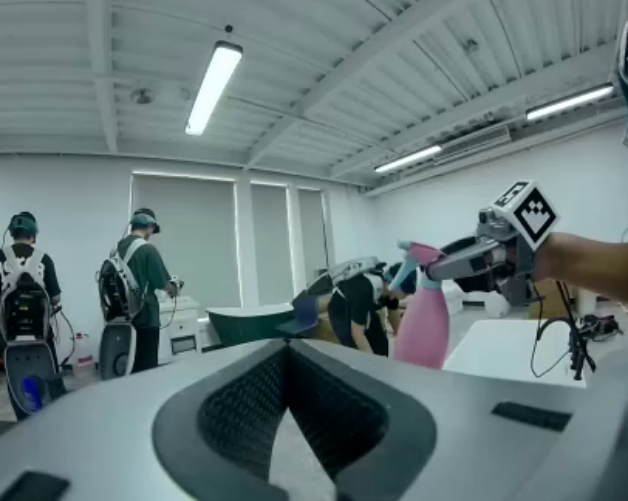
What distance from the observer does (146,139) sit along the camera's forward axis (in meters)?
2.499

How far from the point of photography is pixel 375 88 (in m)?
2.237

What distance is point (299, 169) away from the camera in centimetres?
410.3

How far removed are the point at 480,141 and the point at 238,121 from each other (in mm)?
4020

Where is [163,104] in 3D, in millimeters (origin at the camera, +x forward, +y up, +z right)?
(1916, 1555, -1618)

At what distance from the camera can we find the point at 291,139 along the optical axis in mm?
3225

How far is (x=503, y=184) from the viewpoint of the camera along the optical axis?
3.617 metres

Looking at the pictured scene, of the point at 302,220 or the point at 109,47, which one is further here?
the point at 302,220

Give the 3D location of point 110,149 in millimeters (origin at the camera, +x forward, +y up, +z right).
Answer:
(2145, 1228, -2562)

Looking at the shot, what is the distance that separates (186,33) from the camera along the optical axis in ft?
3.780

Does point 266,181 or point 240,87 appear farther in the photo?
point 266,181

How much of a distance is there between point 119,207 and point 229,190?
1726mm

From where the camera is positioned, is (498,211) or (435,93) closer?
(498,211)

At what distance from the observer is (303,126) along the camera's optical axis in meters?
2.881

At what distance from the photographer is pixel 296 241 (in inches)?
170.47

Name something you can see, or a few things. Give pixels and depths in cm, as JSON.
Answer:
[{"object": "bottle", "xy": [424, 322], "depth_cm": 31.2}]

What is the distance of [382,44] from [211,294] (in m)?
3.750

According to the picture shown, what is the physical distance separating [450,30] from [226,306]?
4.399 meters
